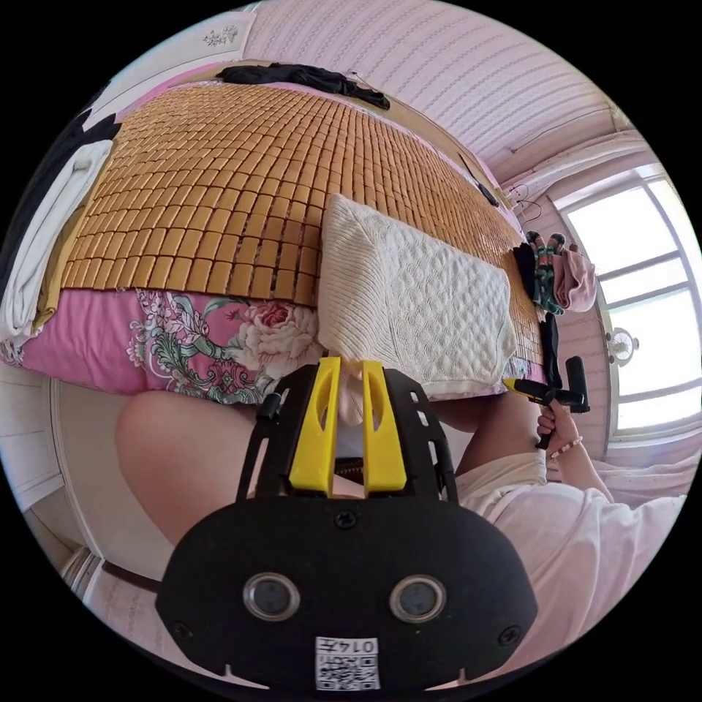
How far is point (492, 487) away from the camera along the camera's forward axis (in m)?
0.288

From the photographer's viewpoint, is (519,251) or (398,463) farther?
(519,251)

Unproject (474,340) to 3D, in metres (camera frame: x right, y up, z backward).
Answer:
(0.243, 0.038, -0.375)

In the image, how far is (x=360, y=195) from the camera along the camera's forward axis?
0.326 meters

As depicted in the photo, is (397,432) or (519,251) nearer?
(397,432)

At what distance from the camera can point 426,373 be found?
314mm

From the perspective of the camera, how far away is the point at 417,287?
0.963ft

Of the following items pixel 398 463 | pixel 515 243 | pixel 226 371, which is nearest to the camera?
pixel 398 463

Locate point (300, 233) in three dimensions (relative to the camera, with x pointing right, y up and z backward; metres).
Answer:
(-0.077, 0.179, -0.256)

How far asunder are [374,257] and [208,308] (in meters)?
0.200

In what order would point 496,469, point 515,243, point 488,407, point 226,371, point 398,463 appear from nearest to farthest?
point 398,463, point 226,371, point 496,469, point 488,407, point 515,243

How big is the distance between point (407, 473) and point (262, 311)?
22.6 cm

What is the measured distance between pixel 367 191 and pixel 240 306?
346 millimetres

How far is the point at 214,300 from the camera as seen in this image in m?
0.201

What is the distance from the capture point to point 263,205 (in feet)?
0.763

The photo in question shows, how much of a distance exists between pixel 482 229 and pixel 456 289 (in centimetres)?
53.2

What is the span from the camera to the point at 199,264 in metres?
0.190

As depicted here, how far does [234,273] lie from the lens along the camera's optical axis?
0.693ft

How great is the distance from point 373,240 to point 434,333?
0.578 ft

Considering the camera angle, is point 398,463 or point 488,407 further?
point 488,407

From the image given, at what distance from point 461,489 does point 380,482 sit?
0.402 m

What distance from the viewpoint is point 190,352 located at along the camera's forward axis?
18.8 centimetres

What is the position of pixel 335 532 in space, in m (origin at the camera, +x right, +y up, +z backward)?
(-0.005, -0.045, -0.043)
